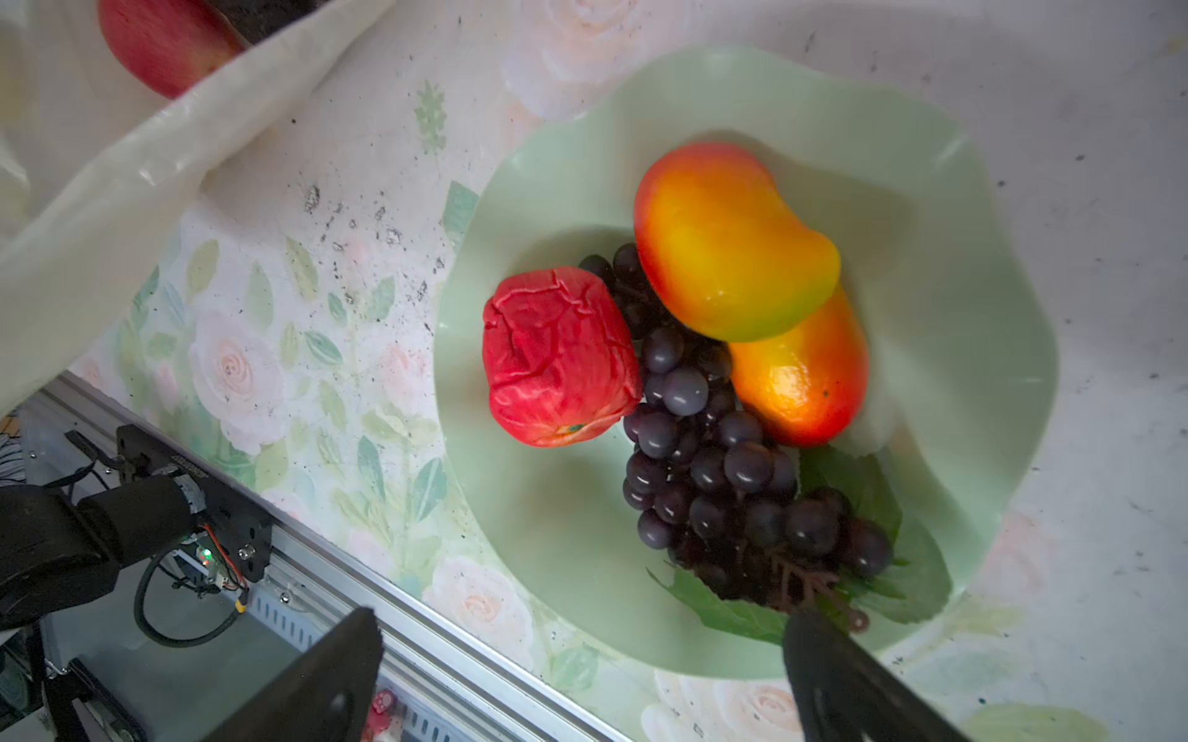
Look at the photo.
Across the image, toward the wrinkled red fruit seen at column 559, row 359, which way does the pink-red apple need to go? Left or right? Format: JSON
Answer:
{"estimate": "right"}
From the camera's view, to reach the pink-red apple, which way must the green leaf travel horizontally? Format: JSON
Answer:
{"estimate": "left"}
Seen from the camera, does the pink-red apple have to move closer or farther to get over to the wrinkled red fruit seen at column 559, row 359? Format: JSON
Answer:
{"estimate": "closer"}
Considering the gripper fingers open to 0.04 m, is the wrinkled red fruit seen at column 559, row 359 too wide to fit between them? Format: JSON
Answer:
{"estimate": true}
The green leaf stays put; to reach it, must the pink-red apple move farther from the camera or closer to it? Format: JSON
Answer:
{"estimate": "closer"}
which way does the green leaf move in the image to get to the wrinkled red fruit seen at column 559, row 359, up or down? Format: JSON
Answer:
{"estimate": "up"}
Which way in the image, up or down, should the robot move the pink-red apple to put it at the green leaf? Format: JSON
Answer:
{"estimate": "down"}
